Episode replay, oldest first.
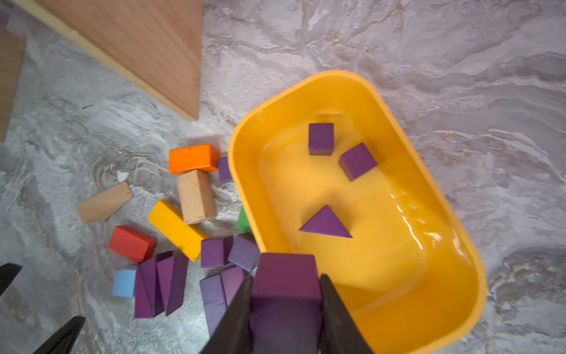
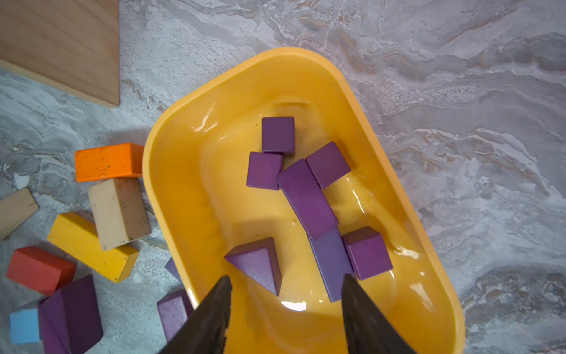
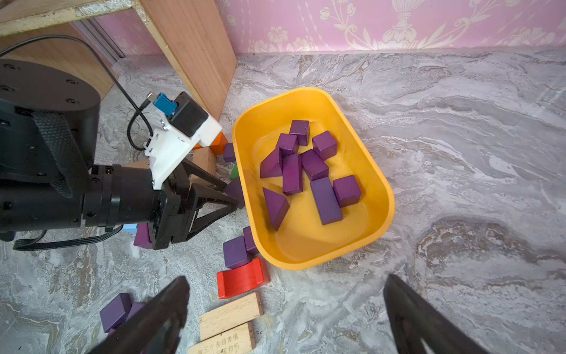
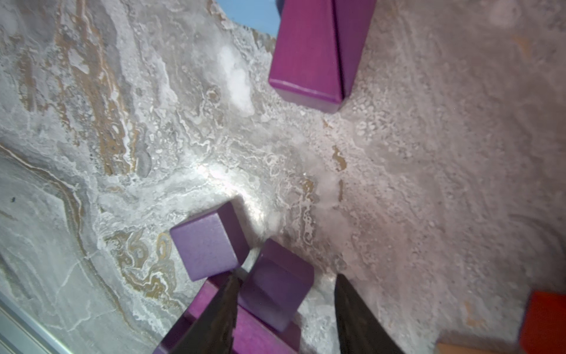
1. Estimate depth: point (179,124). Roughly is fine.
About 109 millimeters
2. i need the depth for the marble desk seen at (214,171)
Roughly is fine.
About 110 millimeters
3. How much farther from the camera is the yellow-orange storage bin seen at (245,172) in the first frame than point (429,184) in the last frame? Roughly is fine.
133 millimeters
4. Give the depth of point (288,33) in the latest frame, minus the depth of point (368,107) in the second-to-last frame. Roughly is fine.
-301 millimeters
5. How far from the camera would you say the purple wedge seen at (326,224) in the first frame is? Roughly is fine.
About 212 millimeters
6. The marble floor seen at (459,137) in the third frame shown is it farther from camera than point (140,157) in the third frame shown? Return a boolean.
False
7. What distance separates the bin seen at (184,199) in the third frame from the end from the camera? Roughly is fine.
About 174 millimeters
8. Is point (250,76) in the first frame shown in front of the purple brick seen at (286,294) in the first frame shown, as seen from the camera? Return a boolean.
False
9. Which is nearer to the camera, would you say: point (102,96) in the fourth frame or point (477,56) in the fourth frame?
Point (477,56) in the fourth frame
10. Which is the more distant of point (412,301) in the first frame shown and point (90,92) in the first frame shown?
Point (90,92) in the first frame shown
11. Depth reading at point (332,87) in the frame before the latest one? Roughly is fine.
About 409 millimeters
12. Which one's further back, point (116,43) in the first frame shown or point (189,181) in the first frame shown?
Point (189,181) in the first frame shown
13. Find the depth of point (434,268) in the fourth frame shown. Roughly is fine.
About 97 millimeters
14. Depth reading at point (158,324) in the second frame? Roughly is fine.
About 210 millimeters
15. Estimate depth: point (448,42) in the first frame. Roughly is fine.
About 254 millimeters
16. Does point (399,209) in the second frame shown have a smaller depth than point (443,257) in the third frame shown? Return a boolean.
True
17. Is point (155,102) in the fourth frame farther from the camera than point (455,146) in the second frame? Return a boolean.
False
